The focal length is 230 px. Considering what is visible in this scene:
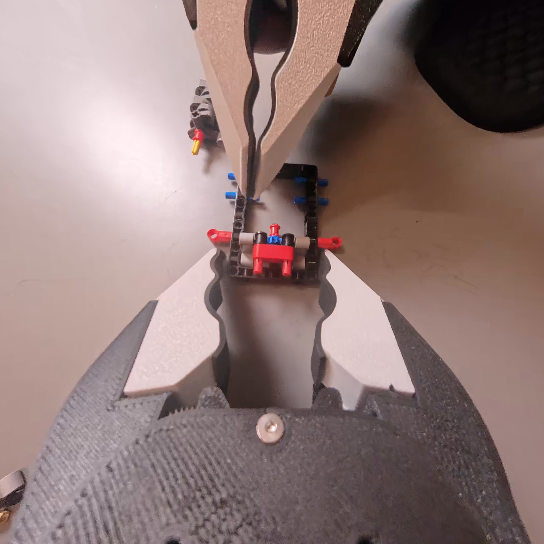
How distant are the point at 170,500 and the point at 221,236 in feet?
0.410

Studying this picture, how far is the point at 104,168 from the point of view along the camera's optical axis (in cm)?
17.0

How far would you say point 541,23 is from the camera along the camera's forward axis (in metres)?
0.194

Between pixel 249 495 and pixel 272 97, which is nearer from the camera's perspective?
pixel 249 495

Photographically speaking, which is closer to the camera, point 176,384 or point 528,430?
point 176,384

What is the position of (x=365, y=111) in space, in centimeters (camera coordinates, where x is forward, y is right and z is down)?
(19.1, 7.8, -13.5)

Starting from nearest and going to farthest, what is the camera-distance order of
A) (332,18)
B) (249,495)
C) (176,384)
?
(249,495)
(176,384)
(332,18)

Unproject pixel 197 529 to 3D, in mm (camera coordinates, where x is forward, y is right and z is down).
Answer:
(38, -12, 43)

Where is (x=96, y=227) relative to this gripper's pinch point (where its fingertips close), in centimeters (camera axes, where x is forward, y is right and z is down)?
(0.5, -12.1, -1.6)

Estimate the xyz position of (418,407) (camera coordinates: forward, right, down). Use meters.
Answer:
(0.058, 0.037, 0.034)

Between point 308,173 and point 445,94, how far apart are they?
14.5cm

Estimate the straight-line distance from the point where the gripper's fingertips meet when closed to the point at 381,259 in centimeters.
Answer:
7.5

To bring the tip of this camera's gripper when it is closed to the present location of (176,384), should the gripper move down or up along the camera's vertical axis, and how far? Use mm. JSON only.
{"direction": "down", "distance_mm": 45}

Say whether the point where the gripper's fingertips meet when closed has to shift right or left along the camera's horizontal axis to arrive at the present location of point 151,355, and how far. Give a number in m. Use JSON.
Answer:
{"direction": "left", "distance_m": 0.037}

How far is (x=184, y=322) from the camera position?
81 millimetres

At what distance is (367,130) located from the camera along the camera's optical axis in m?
0.186

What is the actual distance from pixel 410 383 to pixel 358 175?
0.155 metres

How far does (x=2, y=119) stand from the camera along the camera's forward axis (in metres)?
0.180

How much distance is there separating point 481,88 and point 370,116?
0.084 m

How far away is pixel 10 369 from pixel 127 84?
0.226 m

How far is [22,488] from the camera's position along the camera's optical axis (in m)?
0.116

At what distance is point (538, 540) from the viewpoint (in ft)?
0.382

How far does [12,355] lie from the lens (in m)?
0.134

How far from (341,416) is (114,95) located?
0.883 ft

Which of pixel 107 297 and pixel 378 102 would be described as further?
pixel 378 102

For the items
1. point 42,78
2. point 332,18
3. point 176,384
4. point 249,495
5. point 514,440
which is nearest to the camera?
point 249,495

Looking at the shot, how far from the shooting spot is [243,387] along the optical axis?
5.24 inches
